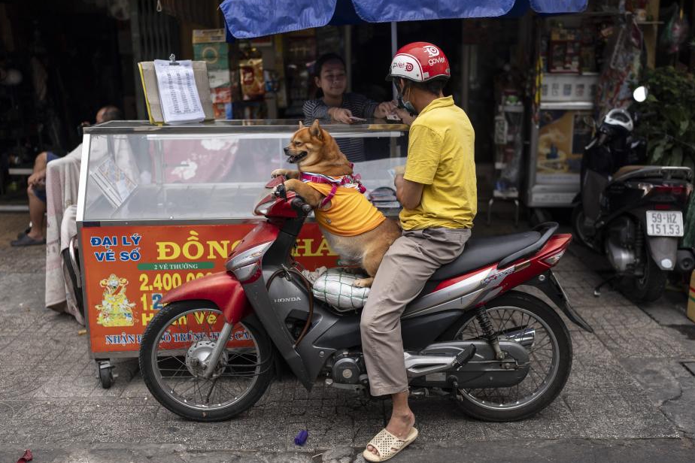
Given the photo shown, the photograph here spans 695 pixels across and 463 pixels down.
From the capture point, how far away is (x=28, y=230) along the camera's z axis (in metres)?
7.37

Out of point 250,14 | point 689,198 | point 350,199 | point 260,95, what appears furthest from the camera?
point 260,95

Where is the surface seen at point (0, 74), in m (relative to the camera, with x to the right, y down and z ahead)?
(-4.40, -2.00, 8.77)

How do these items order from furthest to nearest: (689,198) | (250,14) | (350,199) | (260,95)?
(260,95) → (689,198) → (250,14) → (350,199)

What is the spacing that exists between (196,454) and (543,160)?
515 cm

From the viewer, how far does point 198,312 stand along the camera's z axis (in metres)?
3.73

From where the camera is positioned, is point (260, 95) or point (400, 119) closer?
point (400, 119)

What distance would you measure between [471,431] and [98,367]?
7.36 ft

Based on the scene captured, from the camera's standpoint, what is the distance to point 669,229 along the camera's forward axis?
203 inches

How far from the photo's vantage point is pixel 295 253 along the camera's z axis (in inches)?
163

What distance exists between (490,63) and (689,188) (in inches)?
147

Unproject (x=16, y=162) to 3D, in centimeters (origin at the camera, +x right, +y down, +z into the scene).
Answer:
(-426, -89, 892)

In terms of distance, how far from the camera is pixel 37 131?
930cm

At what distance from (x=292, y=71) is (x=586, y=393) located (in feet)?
17.1

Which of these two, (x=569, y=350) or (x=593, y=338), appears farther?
(x=593, y=338)

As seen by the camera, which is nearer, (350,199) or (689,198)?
(350,199)

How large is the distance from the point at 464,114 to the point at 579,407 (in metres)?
1.81

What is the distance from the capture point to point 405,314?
11.5ft

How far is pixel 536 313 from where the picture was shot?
143 inches

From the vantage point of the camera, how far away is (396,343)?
3388 mm

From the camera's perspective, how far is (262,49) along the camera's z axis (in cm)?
770

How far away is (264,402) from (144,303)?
36.8 inches

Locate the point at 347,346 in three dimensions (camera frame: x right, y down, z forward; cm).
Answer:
(0, 60, 358)
